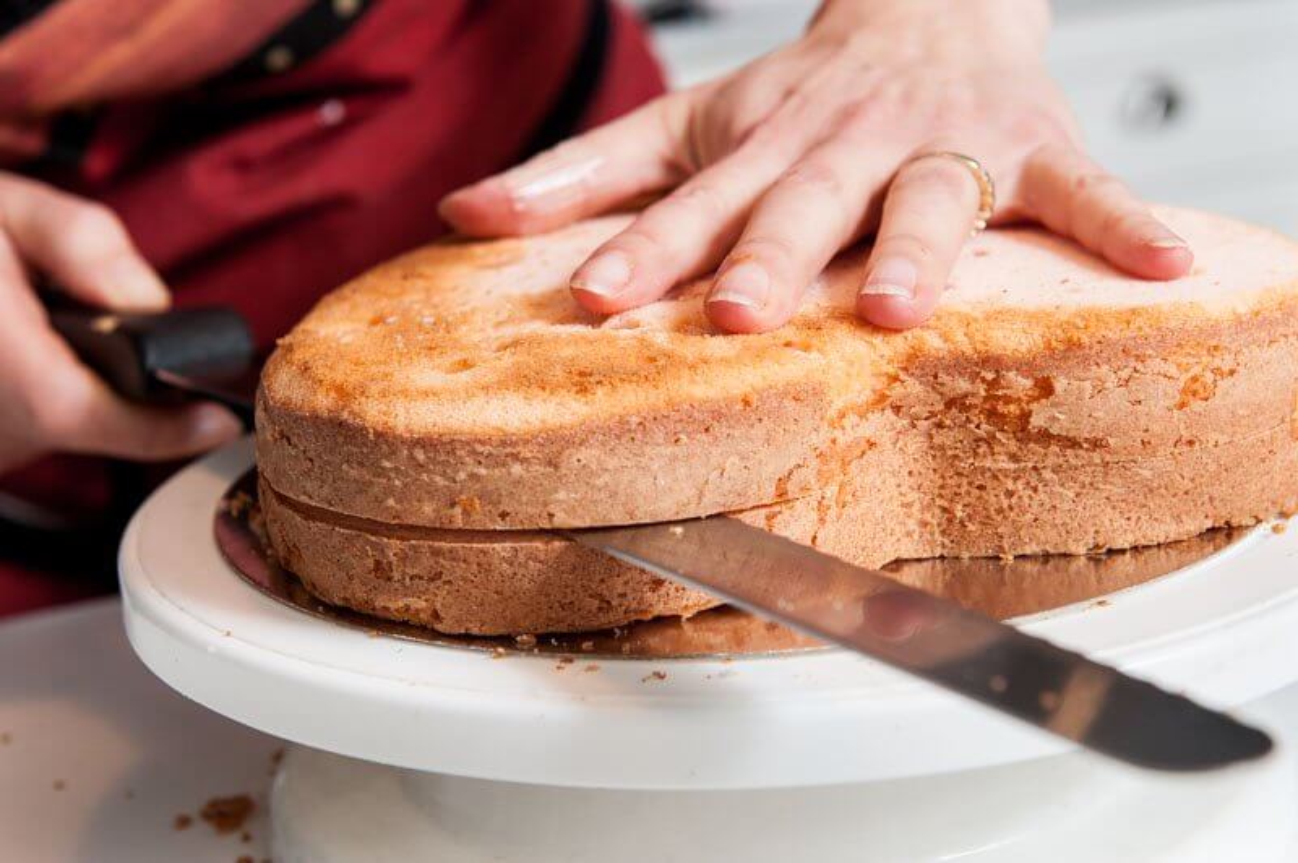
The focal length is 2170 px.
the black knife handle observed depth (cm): 63.5
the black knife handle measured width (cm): 2.7
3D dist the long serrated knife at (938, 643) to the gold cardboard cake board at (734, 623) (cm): 8.2
